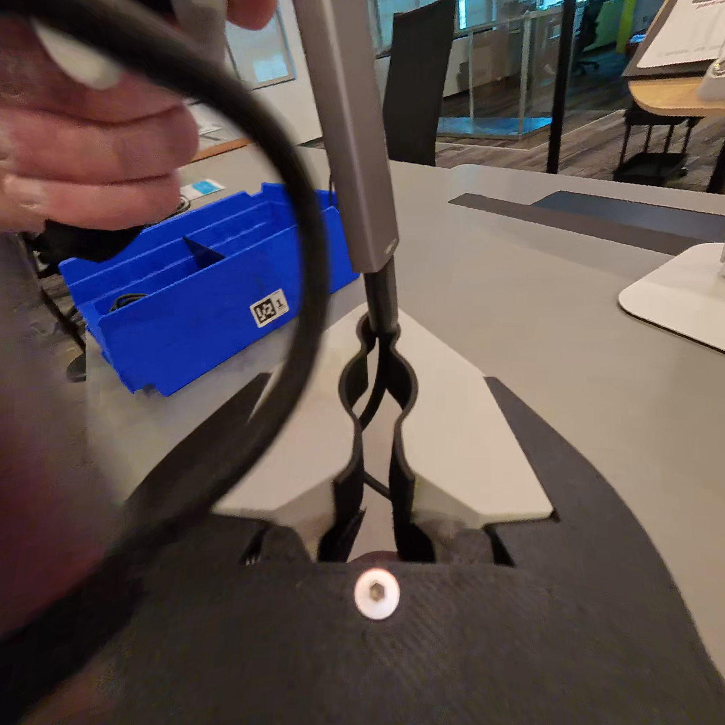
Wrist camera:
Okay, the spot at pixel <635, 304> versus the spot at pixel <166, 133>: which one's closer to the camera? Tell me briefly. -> The spot at pixel <166, 133>, by the look of it.
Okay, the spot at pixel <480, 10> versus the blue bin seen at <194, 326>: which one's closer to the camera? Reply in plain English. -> The blue bin seen at <194, 326>, by the look of it.
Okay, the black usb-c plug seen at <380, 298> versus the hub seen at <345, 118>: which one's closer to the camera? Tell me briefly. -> The hub, by the look of it.
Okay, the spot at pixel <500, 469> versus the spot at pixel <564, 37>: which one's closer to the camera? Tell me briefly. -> The spot at pixel <500, 469>, by the look of it.
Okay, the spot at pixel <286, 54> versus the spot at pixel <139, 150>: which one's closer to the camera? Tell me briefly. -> The spot at pixel <139, 150>, by the look of it.
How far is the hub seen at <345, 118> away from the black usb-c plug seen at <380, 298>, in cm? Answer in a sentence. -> It comes to 4.4 centimetres.
